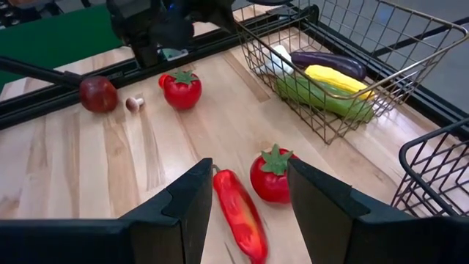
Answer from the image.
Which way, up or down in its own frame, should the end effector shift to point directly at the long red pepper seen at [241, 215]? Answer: Move the gripper down.
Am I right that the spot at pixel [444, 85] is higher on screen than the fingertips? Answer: Yes.
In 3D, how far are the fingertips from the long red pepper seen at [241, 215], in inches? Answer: 7.3 inches from the fingertips.
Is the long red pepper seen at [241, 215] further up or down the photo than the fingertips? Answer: The long red pepper seen at [241, 215] is further down in the photo.
